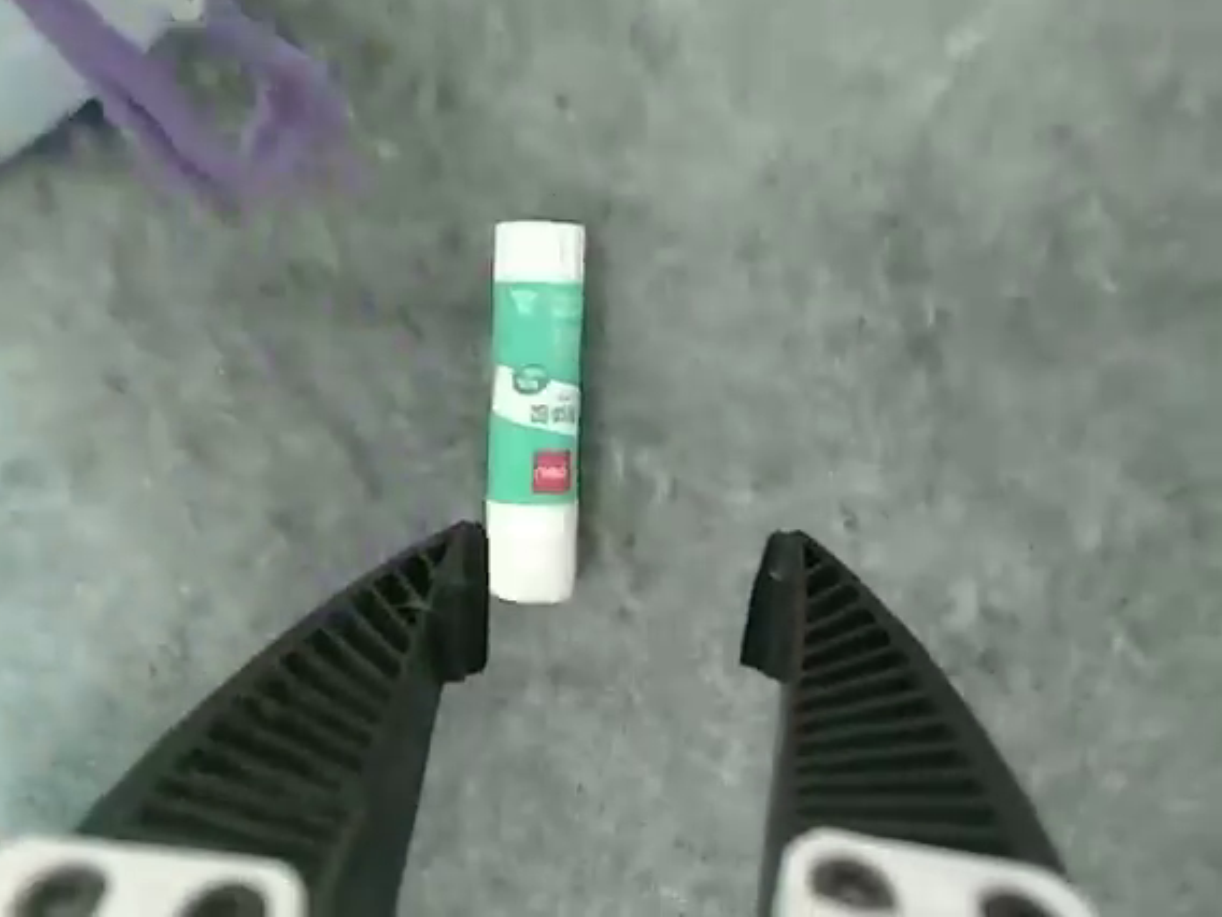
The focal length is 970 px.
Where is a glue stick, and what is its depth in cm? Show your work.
Pixel: (538, 255)
Edge pixels: (529, 602), (539, 223)
Size in pixels = √((539 - 529)² + (602 - 223)²) = 379 px
Actual size ≈ 8.1 cm
Distance = focal length · actual size / size in pixels = 970 · 8.1 / 379 = 20.7 cm
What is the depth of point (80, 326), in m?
0.242
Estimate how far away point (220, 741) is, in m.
0.091
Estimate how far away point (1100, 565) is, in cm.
20.2
